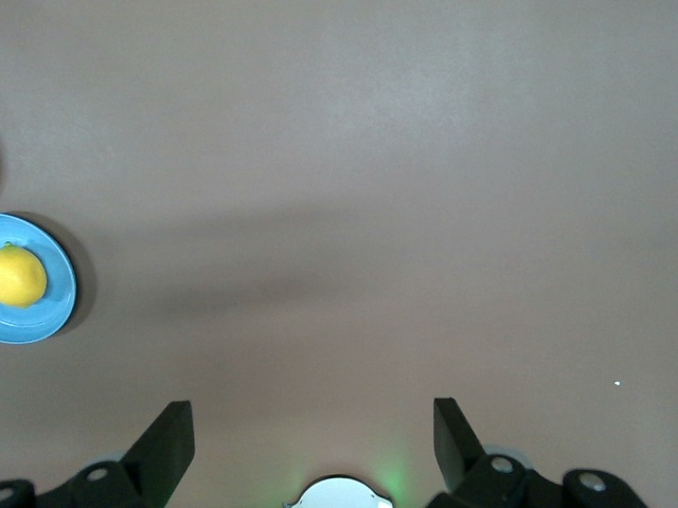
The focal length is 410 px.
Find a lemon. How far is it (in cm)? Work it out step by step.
Position in the image: (22, 270)
Edges: (23, 249), (23, 307)
Size in the image = 307 - 249 = 58 px
Real size ~ 8.3 cm
Depth = focal length * real size / size in the image = 410 * 8.3 / 58 = 58.7 cm
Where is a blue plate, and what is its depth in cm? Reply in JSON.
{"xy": [38, 322], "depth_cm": 62.0}
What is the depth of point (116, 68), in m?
0.534
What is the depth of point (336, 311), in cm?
62.3
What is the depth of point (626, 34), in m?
0.521
